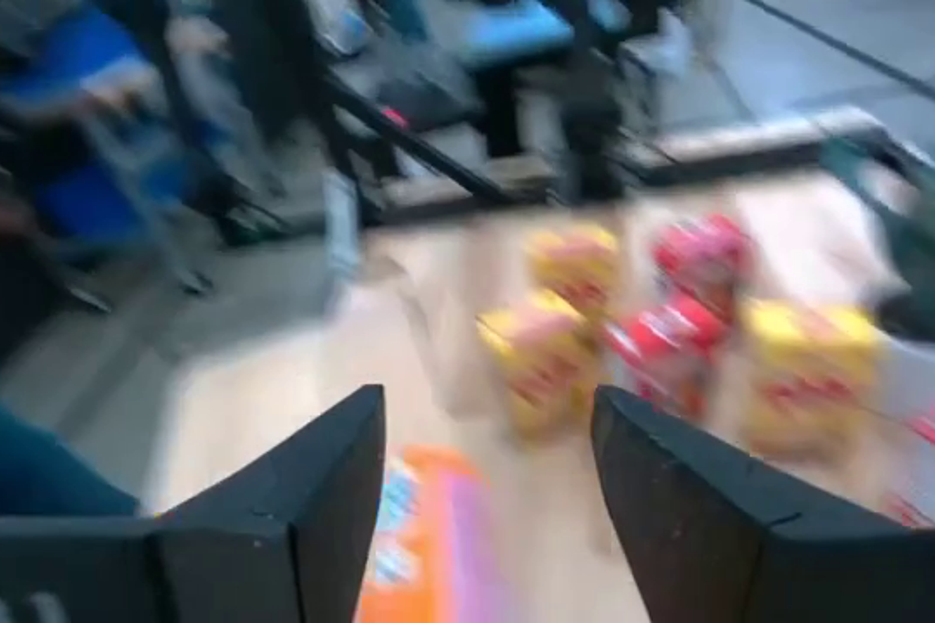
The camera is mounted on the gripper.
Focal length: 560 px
To set a sponge in the opposite half of the image from the yellow cereal box located at [814, 343], should the robot put it in the right or left half? Format: JSON
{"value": "left"}
To slide the yellow cereal box located at [814, 343] toward the centre of the photo, which side of it should you push on, right or left? Format: JSON
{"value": "right"}
